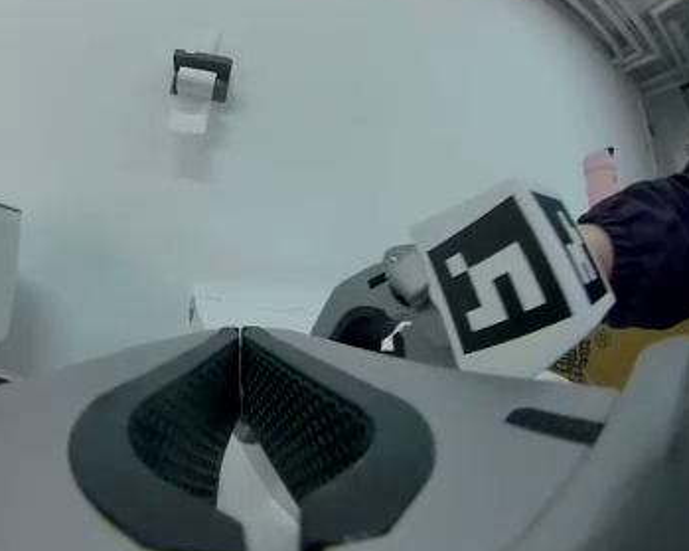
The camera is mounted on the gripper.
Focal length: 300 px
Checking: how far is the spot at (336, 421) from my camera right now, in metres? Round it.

about 0.08 metres

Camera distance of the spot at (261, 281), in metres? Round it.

about 0.82 metres

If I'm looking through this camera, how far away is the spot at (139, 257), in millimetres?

about 654 millimetres

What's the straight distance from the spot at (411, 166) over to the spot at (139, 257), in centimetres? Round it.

about 91 centimetres

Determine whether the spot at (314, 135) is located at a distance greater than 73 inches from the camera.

no

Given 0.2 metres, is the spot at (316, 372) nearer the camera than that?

yes

